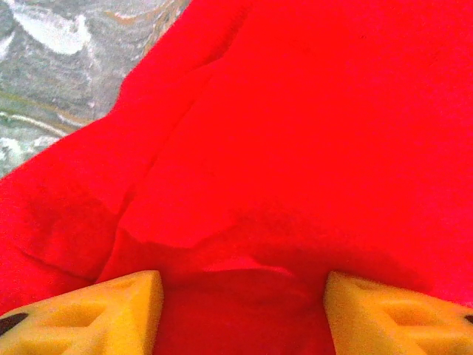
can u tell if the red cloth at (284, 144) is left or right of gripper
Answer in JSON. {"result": "right"}
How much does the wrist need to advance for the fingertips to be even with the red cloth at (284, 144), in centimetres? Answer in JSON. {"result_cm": 1.8}
